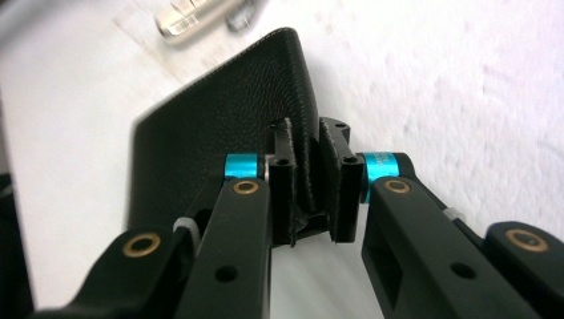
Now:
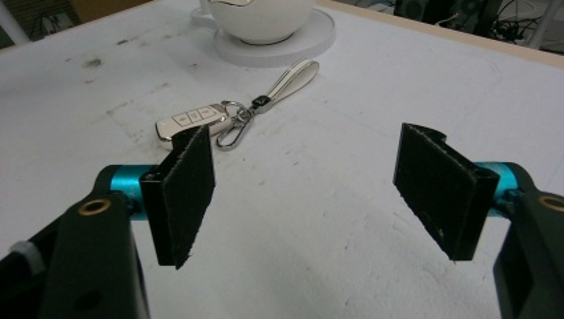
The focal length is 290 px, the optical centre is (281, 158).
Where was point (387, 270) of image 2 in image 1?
[471, 153]
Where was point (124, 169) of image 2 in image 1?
on the gripper
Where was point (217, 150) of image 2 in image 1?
[230, 36]
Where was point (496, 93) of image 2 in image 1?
out of view
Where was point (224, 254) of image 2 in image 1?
hidden
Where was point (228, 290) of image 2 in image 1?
hidden
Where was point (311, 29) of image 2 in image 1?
out of view
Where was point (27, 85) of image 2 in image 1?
[41, 12]
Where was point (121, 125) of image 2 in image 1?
[127, 31]
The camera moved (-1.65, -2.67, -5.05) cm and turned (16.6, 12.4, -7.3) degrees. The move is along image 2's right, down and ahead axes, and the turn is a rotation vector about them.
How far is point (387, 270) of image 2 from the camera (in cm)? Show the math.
Same point in image 1: (471, 153)
Lens distortion: small
Without the rotation = (471, 153) rotated by (-16.6, -12.4, 7.3) degrees = (392, 254)
Disparity in y = 254 - 270 = -16 px
Pixels from centre = 254 - 158 = 96 px
Depth = (focal length * move down - pixels from centre * move ahead) / disparity = (290 * (-2.67) - 96 * (-5.05)) / (-16) = (-774.3 - (-484.8)) / (-16) = -289.5 / (-16) = 18.1 cm
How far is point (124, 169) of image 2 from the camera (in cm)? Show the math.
Same point in image 1: it moves with the camera, so can't triangulate
Depth by eye ≈ 8.7 cm
